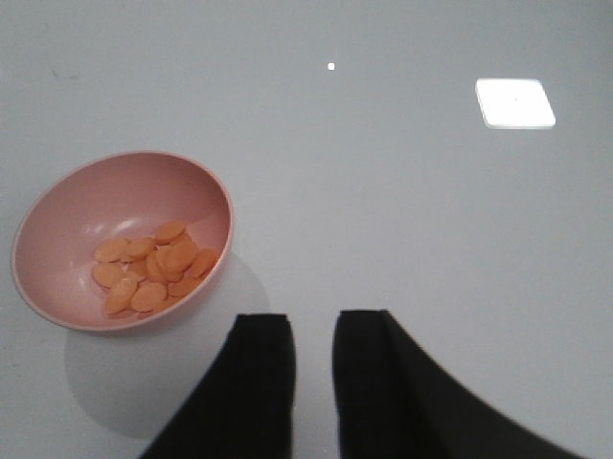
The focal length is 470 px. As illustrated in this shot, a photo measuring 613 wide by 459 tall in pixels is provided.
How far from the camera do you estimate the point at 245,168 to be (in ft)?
1.33

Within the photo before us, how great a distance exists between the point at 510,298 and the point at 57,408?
30.5 cm

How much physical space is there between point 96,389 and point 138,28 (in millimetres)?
397

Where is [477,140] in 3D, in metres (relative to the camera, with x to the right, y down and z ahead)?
(0.156, -0.071, 0.425)

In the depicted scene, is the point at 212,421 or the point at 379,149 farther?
the point at 379,149

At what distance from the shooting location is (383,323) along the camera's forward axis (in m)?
0.10

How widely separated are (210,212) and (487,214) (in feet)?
0.71

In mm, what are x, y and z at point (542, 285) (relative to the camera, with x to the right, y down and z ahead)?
(171, 48, 341)

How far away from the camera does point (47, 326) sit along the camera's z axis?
321 millimetres

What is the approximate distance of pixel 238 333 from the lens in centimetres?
9.4

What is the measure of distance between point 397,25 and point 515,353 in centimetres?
37.6

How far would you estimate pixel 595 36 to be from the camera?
0.52m

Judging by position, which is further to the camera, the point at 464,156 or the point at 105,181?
the point at 464,156

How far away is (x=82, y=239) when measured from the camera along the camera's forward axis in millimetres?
334

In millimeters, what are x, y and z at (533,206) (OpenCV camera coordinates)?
(185, -10, 382)

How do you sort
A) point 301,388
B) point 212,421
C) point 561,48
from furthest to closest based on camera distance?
point 561,48, point 301,388, point 212,421

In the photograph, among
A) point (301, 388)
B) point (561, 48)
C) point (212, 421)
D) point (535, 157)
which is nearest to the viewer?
point (212, 421)

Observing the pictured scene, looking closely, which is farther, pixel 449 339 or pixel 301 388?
pixel 449 339

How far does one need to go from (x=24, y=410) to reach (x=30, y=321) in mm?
60

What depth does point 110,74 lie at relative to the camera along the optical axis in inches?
18.93

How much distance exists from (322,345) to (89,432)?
5.87 inches

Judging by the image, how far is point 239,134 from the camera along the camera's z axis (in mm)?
430

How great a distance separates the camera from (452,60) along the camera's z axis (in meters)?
0.49
